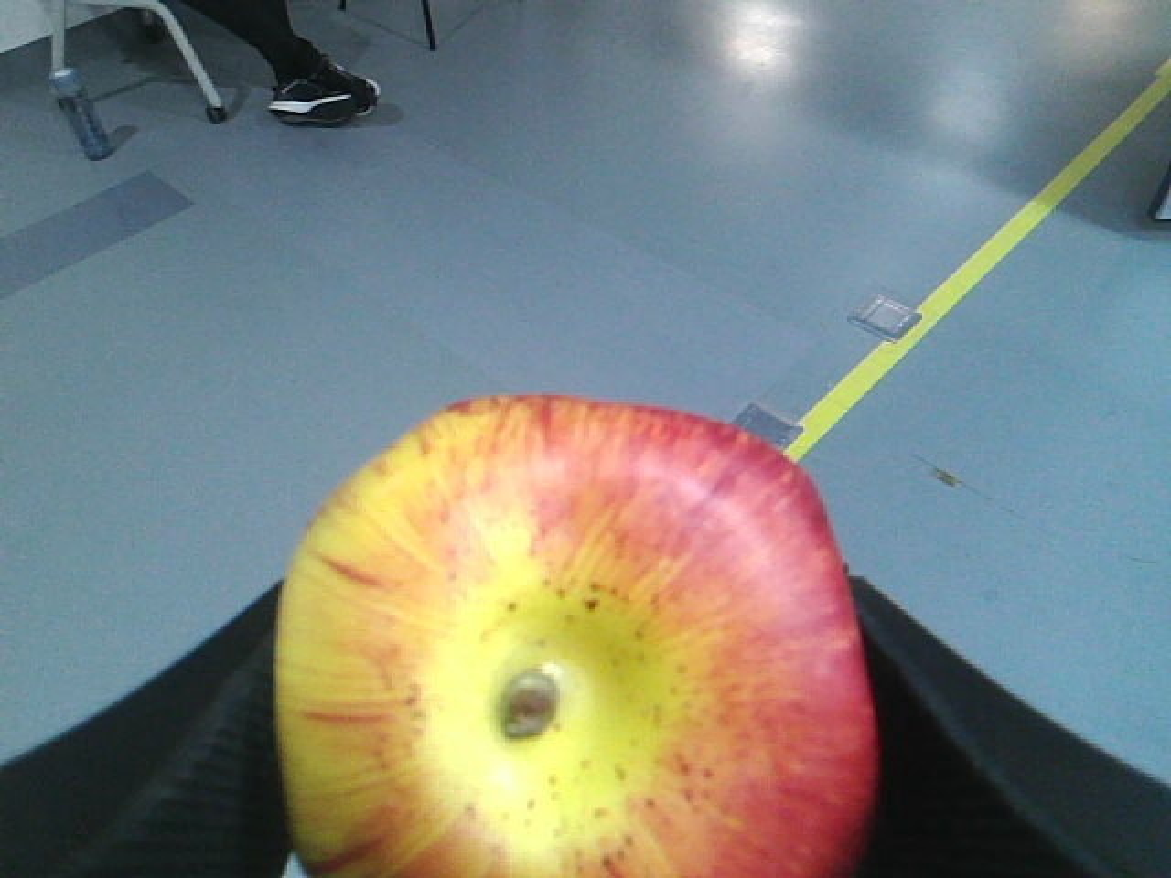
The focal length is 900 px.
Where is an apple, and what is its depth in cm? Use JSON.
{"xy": [571, 644], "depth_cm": 9.6}
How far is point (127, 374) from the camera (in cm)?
187.7
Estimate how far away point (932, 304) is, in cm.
191.7
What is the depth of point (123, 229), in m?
2.235
